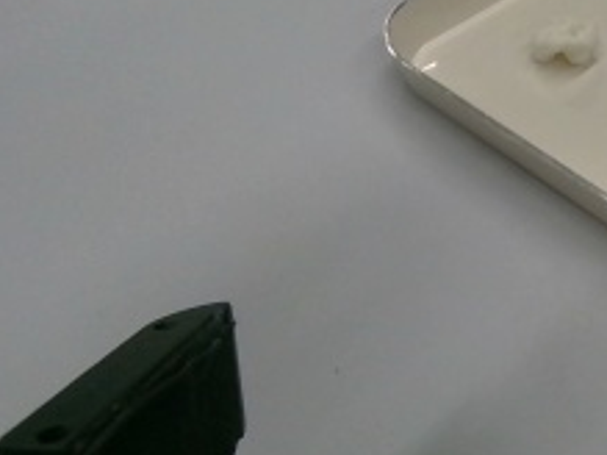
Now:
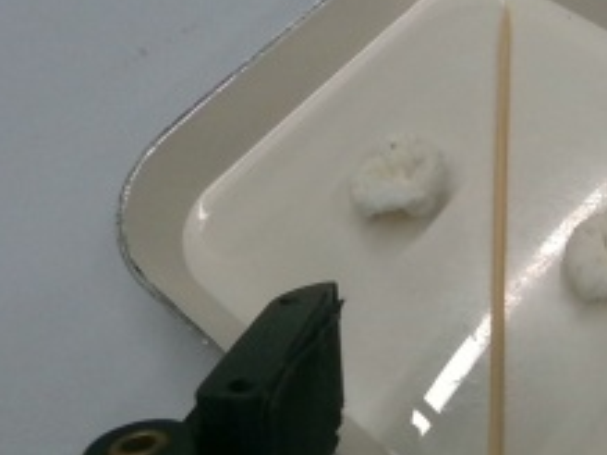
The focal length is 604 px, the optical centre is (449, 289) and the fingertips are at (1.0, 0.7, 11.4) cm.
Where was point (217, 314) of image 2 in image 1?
[448, 94]
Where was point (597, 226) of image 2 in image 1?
out of view
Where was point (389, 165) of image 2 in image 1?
[559, 30]
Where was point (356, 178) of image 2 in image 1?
[536, 36]
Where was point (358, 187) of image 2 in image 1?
[539, 38]
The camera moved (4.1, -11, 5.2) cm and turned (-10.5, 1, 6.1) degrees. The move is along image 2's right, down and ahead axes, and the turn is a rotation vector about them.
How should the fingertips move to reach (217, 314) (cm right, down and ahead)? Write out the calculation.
Match in image 1: (448, 94)
Lens distortion: small
Corrected for the turn = (448, 94) rotated by (10.5, -1, -6.1) degrees = (408, -35)
Parallax in y = -35 − 314 = -349 px
Pixels from centre = -35 − 289 = -324 px
Depth = (focal length × move down − pixels from centre × move ahead) / parallax = (604 × (-11) − (-324) × 5.2) / (-349) = (-6644 − (-1684.8)) / (-349) = -4959.2 / (-349) = 14.2 cm
Right of the camera = (x − centre x) × depth / focal length = (217 − 449) × 14.2 / 604 = -5.5 cm
Down from the camera = (y − centre y) × depth / focal length = (314 − 289) × 14.2 / 604 = 0.6 cm
Offset = (right, down, depth) − fingertips = (-5.5, 0.6, 14.2) − (1.0, 0.7, 11.4) = (-6.5, -0.1, 2.8) cm
Would closing now pinch that exact spot? no
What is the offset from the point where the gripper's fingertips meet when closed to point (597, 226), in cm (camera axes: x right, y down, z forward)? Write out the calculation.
Match in image 1: out of view, so can't triangulate
Depth ≈ 14.6 cm
Right of the camera = (x − centre x) × depth / focal length = (597 − 449) × 14.6 / 604 = 3.6 cm
Down from the camera = (y − centre y) × depth / focal length = (226 − 289) × 14.6 / 604 = -1.5 cm
Offset = (right, down, depth) − fingertips = (3.6, -1.5, 14.6) − (1.0, 0.7, 11.4) = (2.6, -2.2, 3.2) cm
Would closing now pinch that exact spot? no
